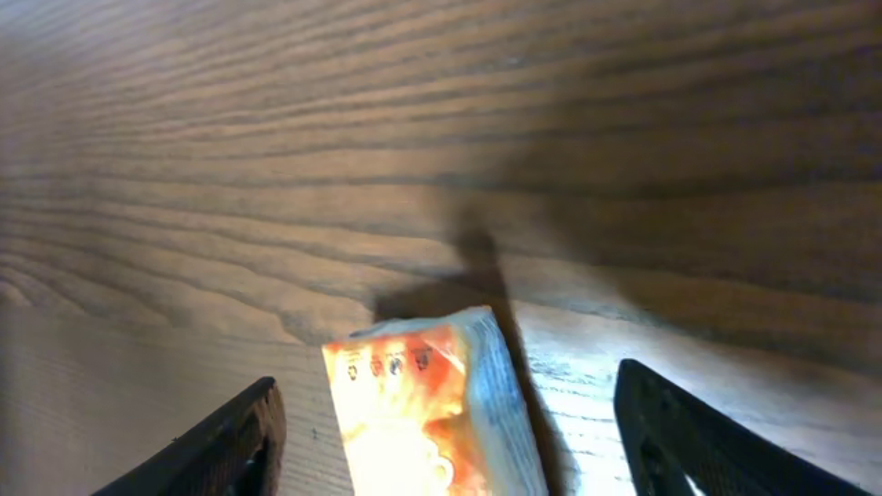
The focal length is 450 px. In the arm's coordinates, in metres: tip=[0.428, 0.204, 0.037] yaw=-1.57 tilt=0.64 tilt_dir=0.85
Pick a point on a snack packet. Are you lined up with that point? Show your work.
Snack packet: pixel (430, 407)
Going straight down, the gripper lands at: (474, 384)
Error right in the picture ~ -0.009 m
Error up in the picture ~ -0.005 m
Picture right, in the arm's axes = (cos(yaw), sin(yaw)) = (cos(-1.57), sin(-1.57)) = (0.001, -1.000)
Picture up, in the arm's axes = (-sin(yaw), cos(yaw)) = (1.000, 0.001)
Move = error right * picture right + error up * picture up = -0.009 * (0.001, -1.000) + (-0.005) * (1.000, 0.001) = (-0.005, 0.009) m
New position = tip + move = (0.428, 0.204) + (-0.005, 0.009) = (0.423, 0.213) m
Distance to move = sqrt((-0.005)**2 + 0.009**2) = 0.010 m
Lined up (within 0.02 m)? 0.010 < 0.02, so yes
